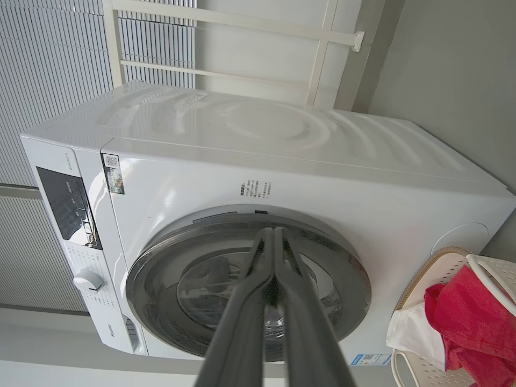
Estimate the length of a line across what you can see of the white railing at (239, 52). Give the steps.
True span ~ 91.5 cm
Edges: (108, 52), (325, 52)
Apparent span = 325 - 108 = 217 px
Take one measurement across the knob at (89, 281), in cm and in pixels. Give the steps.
True span ~ 5.2 cm
Edges: (78, 273), (98, 289)
Apparent span = sqrt((98 - 78)**2 + (289 - 273)**2) = 26 px
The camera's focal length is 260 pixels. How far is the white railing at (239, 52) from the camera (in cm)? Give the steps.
Distance from the camera = focal length * true span / apparent span = 260 * 91.5 / 217 = 109.6 cm
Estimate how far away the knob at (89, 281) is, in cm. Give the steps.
Distance from the camera = focal length * true span / apparent span = 260 * 5.2 / 26 = 52.0 cm
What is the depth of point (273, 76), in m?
1.29
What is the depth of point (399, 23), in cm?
94.4
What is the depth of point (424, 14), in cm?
80.4
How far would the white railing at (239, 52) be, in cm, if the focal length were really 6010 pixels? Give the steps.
Distance from the camera = focal length * true span / apparent span = 6010 * 91.5 / 217 = 2534.2 cm
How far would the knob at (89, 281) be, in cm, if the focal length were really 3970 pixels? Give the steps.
Distance from the camera = focal length * true span / apparent span = 3970 * 5.2 / 26 = 794.0 cm
